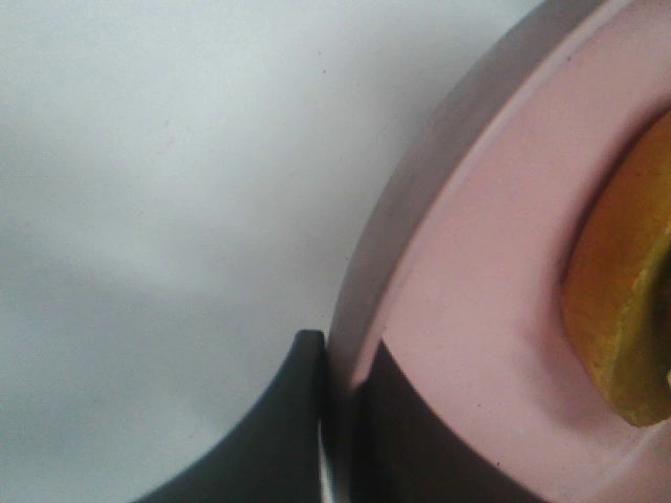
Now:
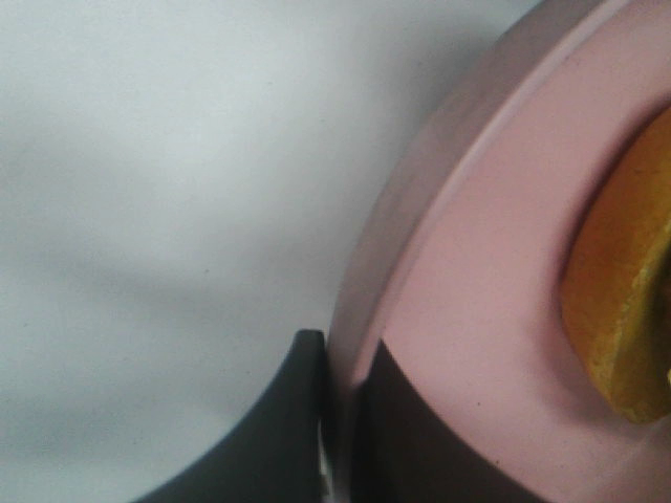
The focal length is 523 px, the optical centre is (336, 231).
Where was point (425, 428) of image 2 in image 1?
on the gripper
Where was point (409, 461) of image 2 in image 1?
on the gripper
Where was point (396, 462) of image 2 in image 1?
on the gripper
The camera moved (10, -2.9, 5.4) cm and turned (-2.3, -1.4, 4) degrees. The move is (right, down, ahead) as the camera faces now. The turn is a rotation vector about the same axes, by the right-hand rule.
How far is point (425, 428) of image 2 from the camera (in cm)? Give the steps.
Same point in image 1: it moves with the camera, so can't triangulate
Depth ≈ 8.0 cm
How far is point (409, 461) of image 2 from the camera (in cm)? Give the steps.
Same point in image 1: it moves with the camera, so can't triangulate
Depth ≈ 7.0 cm
